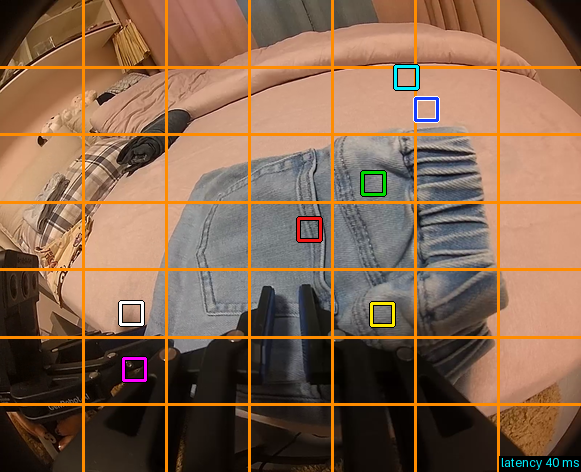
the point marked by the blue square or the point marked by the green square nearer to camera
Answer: The point marked by the green square.
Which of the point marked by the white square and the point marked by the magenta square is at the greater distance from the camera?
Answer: The point marked by the white square.
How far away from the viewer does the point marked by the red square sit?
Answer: Around 117 mm.
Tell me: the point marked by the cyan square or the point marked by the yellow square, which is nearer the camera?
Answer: The point marked by the yellow square.
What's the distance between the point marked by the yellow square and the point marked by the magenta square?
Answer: Around 153 mm.
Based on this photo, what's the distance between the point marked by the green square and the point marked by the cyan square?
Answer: Around 411 mm.
